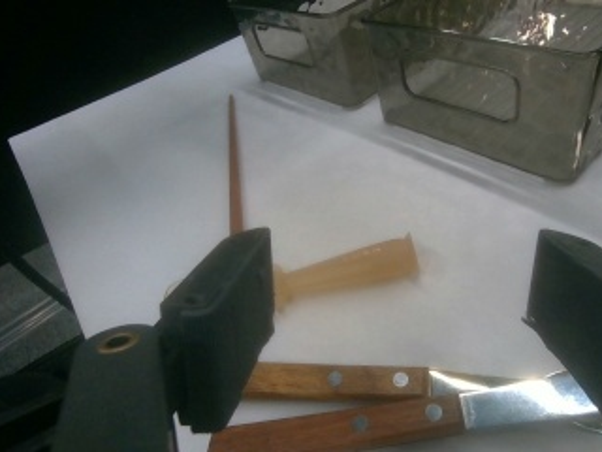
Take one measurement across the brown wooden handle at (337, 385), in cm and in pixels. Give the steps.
Actual span ≈ 1.2 cm
Opposite edges: (337, 398), (338, 366)
Apparent span = √((338 − 337)² + (398 − 366)²) = 32 px
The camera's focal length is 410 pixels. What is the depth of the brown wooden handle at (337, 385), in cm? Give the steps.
Depth = focal length × actual span / apparent span = 410 × 1.2 / 32 = 15.4 cm
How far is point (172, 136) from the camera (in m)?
0.37
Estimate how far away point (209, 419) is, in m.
0.07
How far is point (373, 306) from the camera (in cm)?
20.0
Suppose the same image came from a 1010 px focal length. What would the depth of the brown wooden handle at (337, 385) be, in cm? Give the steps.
Depth = focal length × actual span / apparent span = 1010 × 1.2 / 32 = 37.9 cm
